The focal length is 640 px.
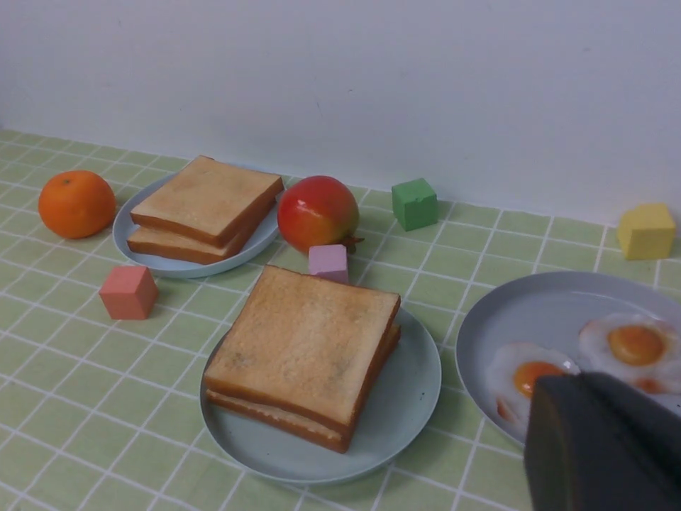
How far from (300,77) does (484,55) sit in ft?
0.630

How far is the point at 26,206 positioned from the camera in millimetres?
770

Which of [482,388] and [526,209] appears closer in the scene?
[482,388]

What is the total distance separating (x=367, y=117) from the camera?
659mm

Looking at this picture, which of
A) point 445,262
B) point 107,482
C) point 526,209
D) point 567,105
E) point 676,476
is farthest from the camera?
point 526,209

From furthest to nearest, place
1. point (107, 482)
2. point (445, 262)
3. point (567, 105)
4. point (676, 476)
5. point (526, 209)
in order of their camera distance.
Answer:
point (526, 209)
point (445, 262)
point (567, 105)
point (107, 482)
point (676, 476)

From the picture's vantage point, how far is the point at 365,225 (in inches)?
26.01

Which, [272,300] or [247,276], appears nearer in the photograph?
[272,300]

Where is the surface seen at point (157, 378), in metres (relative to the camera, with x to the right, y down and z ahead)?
(-0.154, 0.103, 0.534)

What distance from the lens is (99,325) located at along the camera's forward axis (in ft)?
1.945

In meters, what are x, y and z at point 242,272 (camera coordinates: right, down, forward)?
(-0.096, 0.016, 0.626)

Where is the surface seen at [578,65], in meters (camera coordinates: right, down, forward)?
(0.194, -0.155, 0.537)

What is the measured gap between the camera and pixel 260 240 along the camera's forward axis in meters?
0.643

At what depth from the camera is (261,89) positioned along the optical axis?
0.695 meters

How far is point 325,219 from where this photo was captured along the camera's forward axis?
579mm

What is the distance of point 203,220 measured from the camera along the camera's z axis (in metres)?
0.637

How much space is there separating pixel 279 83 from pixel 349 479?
420mm

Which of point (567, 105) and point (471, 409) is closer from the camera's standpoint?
point (471, 409)

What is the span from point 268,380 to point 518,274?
25.2 centimetres

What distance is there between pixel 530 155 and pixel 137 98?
1.546 feet

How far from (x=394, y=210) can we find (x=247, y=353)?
0.250 meters

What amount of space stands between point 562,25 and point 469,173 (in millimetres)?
168

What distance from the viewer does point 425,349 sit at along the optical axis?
1.664 ft
